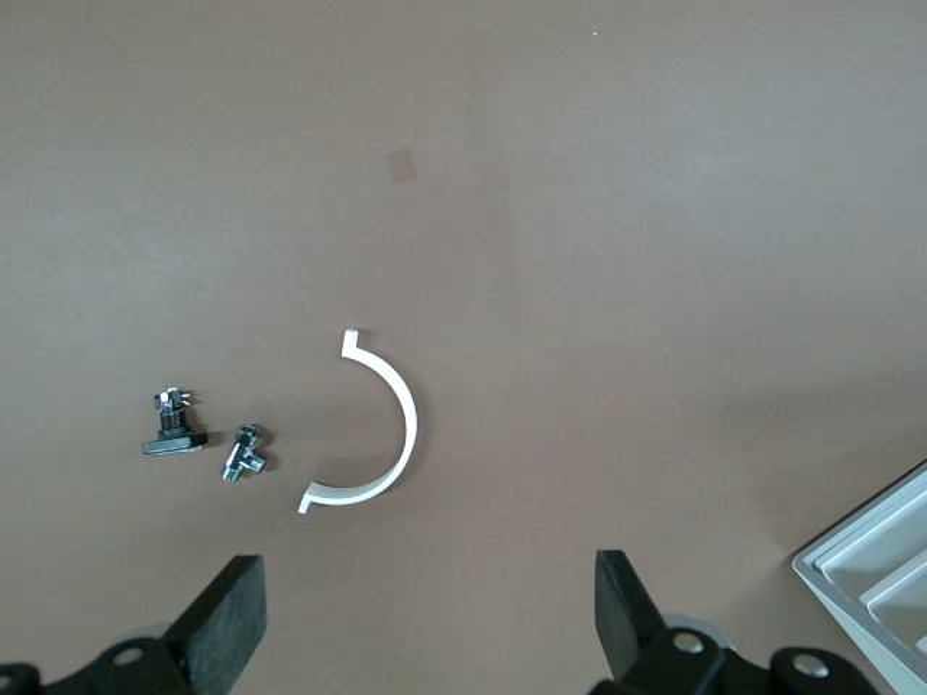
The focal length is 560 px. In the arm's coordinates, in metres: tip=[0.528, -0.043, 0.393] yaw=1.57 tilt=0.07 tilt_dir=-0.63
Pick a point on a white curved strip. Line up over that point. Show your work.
White curved strip: at (320, 493)
Spot straight below the gripper: (474, 358)
Offset right in the picture ~ -0.157 m
Offset up in the picture ~ -0.134 m
Picture right, in the arm's axes = (cos(yaw), sin(yaw)) = (cos(1.57), sin(1.57)) = (0.001, 1.000)
Picture up, in the arm's axes = (-sin(yaw), cos(yaw)) = (-1.000, 0.001)
Move = offset right * picture right + offset up * picture up = -0.157 * (0.001, 1.000) + (-0.134) * (-1.000, 0.001) = (0.134, -0.157) m
Goal = tip + move = (0.528, -0.043) + (0.134, -0.157) = (0.662, -0.200) m
Length of the move = sqrt(0.134**2 + (-0.157)**2) = 0.206 m
Already lined up (within 0.02 m)? 0.206 >= 0.02, so no
